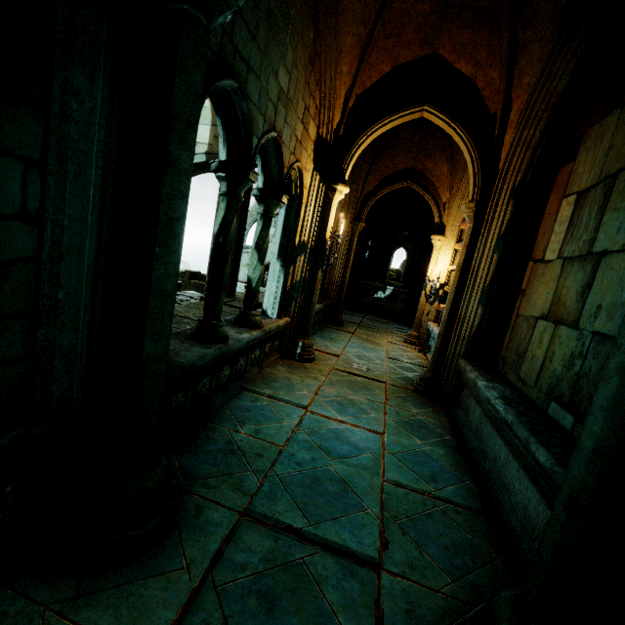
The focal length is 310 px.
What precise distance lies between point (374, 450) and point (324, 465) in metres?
0.79

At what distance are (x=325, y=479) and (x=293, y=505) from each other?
0.44m

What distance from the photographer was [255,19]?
269 cm

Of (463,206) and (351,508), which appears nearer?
(351,508)

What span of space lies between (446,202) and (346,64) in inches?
204

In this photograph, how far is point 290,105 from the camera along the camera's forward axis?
378cm

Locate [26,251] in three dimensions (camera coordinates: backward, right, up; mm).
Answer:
(-1436, -1312, 280)

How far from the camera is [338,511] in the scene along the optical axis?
7.90 ft

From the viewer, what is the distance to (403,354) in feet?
25.9

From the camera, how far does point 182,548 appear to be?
192 cm

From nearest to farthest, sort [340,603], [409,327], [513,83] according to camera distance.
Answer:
1. [340,603]
2. [513,83]
3. [409,327]

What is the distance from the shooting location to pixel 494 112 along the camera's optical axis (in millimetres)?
4617

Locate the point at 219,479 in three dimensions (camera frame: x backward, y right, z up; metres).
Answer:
(-2.54, -0.76, -1.35)

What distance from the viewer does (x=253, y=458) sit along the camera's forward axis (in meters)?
2.88

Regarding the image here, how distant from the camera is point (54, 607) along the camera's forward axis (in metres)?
1.51

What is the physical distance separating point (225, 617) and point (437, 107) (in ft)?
20.5

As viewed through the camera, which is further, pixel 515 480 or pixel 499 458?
pixel 499 458

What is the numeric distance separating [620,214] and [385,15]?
12.9 feet

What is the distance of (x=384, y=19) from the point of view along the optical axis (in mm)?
4332

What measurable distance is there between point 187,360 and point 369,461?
6.87 feet

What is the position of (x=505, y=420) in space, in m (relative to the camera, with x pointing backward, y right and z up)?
(-2.96, 1.83, -1.02)

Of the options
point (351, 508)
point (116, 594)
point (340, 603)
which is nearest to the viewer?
point (116, 594)

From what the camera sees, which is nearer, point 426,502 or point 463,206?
point 426,502
